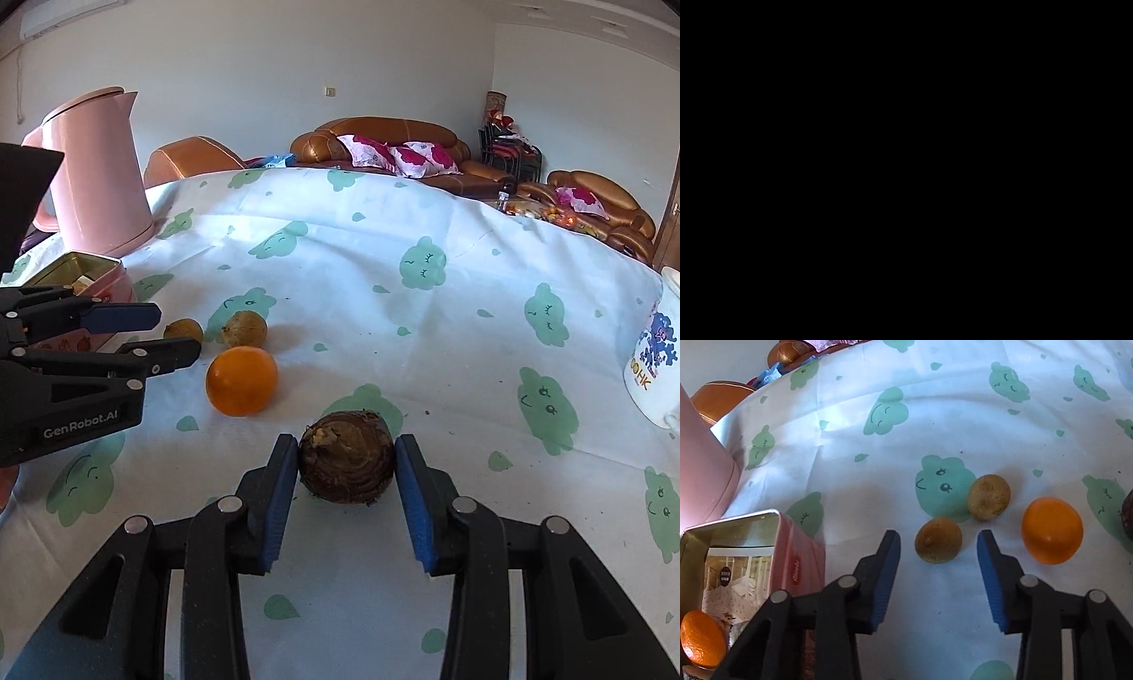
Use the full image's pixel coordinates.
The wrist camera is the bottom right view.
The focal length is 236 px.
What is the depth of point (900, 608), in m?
0.114
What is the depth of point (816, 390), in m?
0.245
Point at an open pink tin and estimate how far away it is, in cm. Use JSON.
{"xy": [791, 545], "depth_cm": 10.7}
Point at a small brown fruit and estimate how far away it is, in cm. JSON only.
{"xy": [938, 540], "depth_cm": 12.1}
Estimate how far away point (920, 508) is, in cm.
15.8
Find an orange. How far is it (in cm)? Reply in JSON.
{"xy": [1053, 530], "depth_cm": 10.7}
